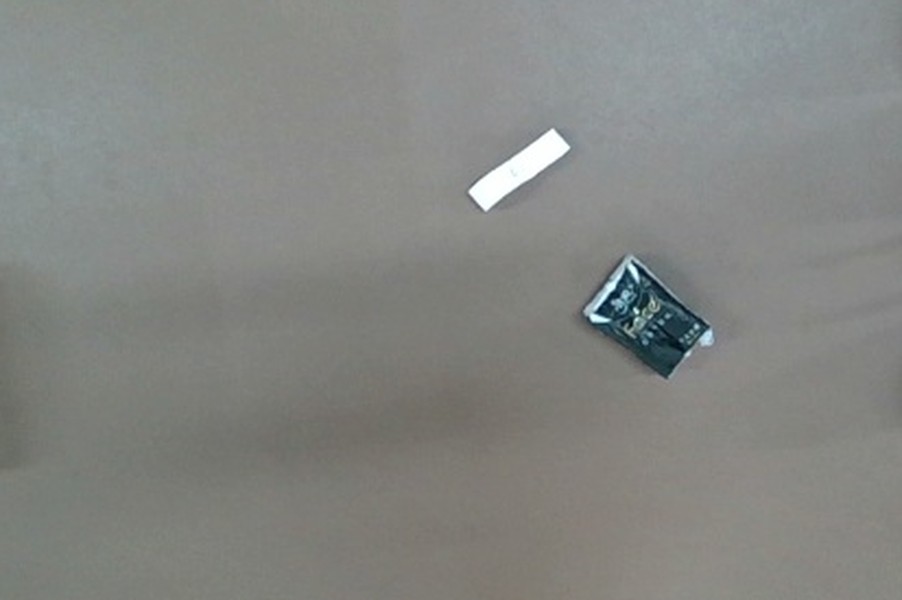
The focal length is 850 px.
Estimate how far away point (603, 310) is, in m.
0.582
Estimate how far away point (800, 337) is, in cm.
60.6
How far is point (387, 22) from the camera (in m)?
0.565
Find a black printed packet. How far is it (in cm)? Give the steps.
Pixel: (634, 308)
Edges: (605, 283), (685, 357)
Size in pixels = √((685 - 605)² + (357 - 283)²) = 109 px
True size ≈ 7.6 cm
Depth = focal length · true size / size in pixels = 850 · 7.6 / 109 = 59.3 cm
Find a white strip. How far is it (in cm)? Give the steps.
Pixel: (538, 156)
Edges: (474, 201), (563, 138)
Size in pixels = √((563 - 474)² + (201 - 138)²) = 109 px
True size ≈ 7.5 cm
Depth = focal length · true size / size in pixels = 850 · 7.5 / 109 = 58.5 cm
